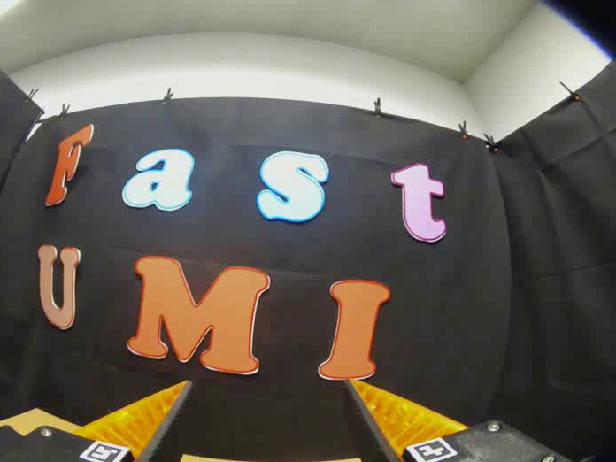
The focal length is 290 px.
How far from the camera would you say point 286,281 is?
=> 682 mm
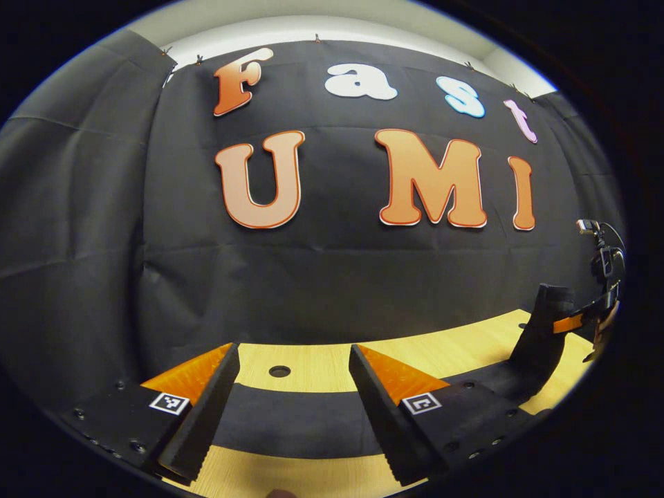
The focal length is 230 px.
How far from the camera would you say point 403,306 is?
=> 523 mm
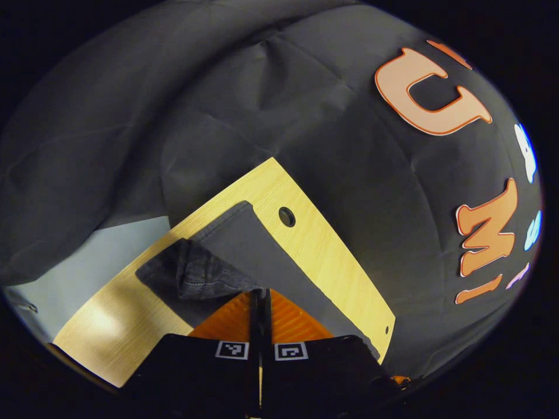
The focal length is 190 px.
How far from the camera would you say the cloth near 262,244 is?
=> 343 mm
